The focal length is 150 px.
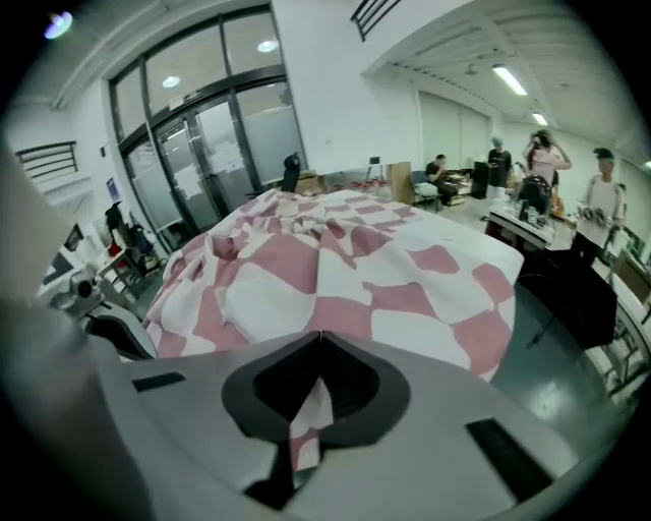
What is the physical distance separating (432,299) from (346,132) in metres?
3.00

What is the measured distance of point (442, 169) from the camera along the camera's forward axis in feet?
8.46

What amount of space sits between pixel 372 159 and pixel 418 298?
8.383ft

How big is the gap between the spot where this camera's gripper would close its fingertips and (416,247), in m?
0.23

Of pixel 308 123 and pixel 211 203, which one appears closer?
pixel 308 123

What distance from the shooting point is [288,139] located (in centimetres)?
230.5

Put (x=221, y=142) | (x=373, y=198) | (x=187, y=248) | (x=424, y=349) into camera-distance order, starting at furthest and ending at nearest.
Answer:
(x=221, y=142)
(x=373, y=198)
(x=187, y=248)
(x=424, y=349)

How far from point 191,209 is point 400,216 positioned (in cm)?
361.3

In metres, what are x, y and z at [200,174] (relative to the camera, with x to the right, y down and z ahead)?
(-2.245, -1.520, 2.186)

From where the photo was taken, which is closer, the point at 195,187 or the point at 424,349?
the point at 424,349

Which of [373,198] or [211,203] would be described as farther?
[211,203]

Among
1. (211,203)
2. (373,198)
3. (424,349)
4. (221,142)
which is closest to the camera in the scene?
(424,349)

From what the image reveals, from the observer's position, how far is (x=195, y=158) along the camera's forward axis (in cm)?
200.8

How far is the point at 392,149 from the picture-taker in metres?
2.49

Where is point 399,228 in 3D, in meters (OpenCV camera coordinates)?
(0.164, -0.062, 0.309)

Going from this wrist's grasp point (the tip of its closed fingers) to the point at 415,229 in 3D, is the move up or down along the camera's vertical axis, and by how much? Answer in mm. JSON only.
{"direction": "up", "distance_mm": 112}

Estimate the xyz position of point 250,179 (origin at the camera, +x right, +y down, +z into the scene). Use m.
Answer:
(-1.320, -1.416, 2.489)

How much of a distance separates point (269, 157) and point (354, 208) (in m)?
2.76

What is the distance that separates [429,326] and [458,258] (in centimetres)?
14.7

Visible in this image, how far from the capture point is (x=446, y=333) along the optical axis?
0.12 metres

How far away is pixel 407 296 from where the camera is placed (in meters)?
0.17

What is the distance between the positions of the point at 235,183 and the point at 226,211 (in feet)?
1.86

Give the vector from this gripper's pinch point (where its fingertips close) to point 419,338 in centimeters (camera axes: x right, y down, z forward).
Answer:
(10.2, 2.7, 2.0)

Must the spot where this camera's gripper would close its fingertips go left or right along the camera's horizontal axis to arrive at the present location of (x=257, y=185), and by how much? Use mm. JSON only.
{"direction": "left", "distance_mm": 1198}

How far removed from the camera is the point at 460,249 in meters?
0.22

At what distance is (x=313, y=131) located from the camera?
211.5cm

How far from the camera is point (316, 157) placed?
2346 mm
